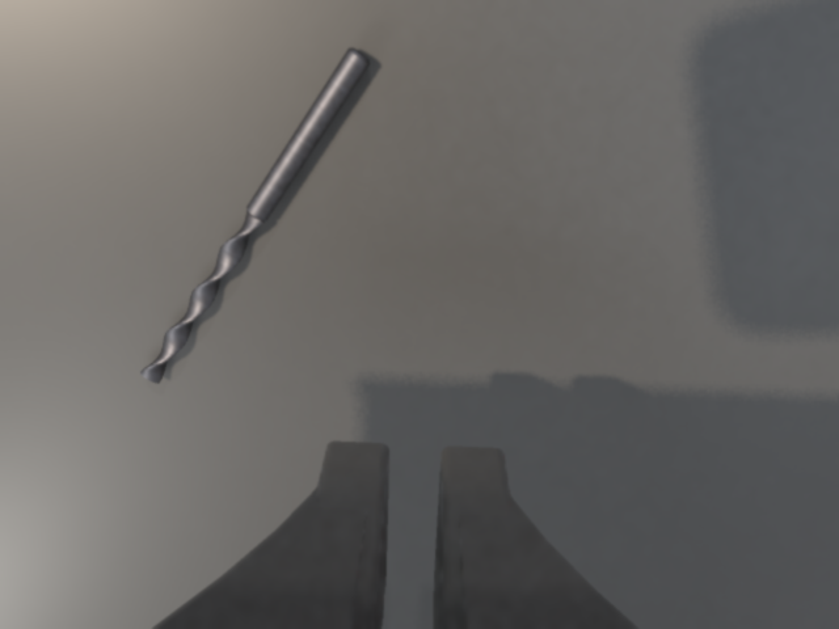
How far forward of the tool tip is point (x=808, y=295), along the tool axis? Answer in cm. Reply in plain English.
It's 3.4cm.

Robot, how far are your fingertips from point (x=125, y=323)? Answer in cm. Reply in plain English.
5.7cm in a straight line.

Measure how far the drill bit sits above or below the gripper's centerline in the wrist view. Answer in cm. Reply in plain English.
Offset is 3.0cm up.

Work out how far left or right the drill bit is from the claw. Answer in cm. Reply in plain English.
Looks like 2.1cm left.

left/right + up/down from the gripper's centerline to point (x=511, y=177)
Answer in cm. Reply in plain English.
Move 1.3cm right and 3.2cm up.

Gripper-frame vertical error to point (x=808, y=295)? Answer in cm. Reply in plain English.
It's 1.4cm up.

